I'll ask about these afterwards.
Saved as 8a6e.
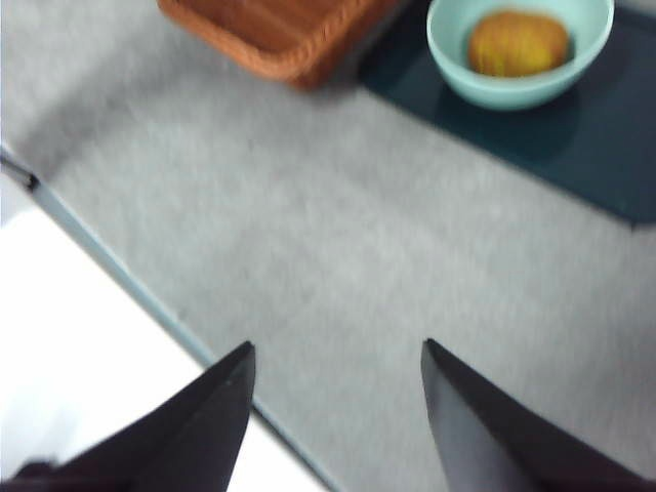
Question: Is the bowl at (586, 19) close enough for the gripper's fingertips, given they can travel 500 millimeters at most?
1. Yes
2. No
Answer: 1. Yes

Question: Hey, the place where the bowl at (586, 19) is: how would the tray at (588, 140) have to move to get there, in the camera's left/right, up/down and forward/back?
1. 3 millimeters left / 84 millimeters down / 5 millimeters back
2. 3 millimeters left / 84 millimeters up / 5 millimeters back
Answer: 2. 3 millimeters left / 84 millimeters up / 5 millimeters back

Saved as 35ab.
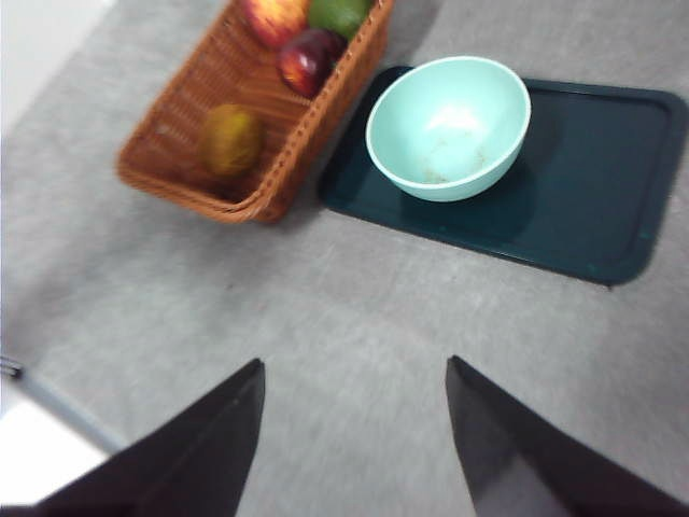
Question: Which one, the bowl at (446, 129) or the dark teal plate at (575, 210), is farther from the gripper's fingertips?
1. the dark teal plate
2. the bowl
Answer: 2. the bowl

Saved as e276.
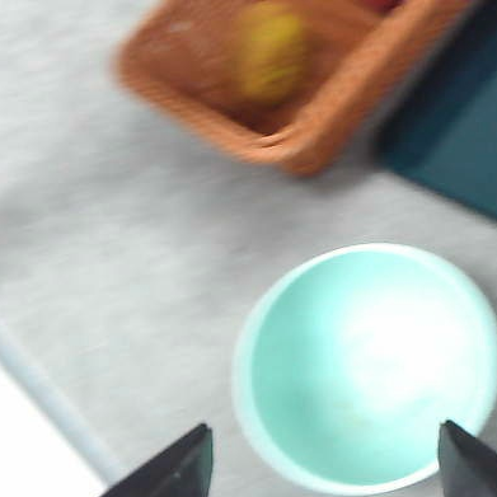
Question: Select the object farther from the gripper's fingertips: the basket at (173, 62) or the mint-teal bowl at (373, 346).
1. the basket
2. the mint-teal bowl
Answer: 1. the basket

